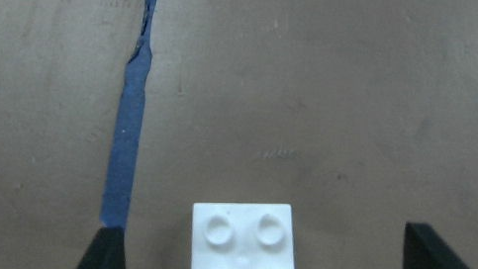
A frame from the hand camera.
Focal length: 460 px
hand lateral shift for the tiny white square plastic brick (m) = left 0.008
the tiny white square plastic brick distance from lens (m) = 0.143
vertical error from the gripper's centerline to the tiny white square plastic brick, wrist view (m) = up 0.008
